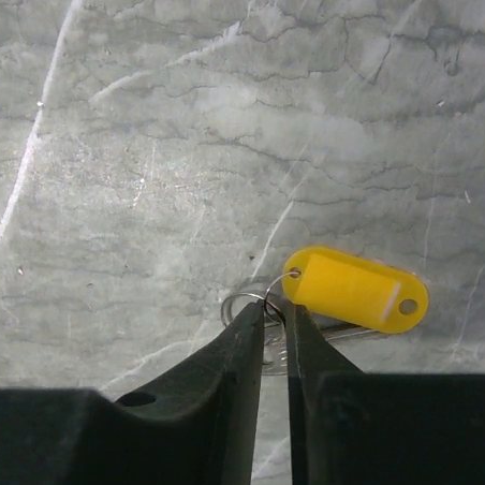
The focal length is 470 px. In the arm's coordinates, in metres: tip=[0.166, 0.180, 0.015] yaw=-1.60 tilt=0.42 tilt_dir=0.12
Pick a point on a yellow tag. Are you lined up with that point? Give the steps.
Yellow tag: at (350, 289)
Where the gripper would land: (278, 299)
Gap right in the picture ≈ 0.023 m
Gap up in the picture ≈ 0.008 m
Picture right, in the arm's axes = (cos(yaw), sin(yaw)) = (cos(-1.60), sin(-1.60)) = (-0.029, -1.000)
Picture up, in the arm's axes = (-sin(yaw), cos(yaw)) = (1.000, -0.029)
Move = gap right × picture right + gap up × picture up = 0.023 × (-0.029, -1.000) + 0.008 × (1.000, -0.029) = (0.007, -0.023) m
Goal = tip + move = (0.166, 0.180) + (0.007, -0.023) = (0.173, 0.157) m
Distance to move = √(0.007² + (-0.023)²) = 0.024 m
Lined up (within 0.02 m)? 0.024 ≥ 0.02, so no
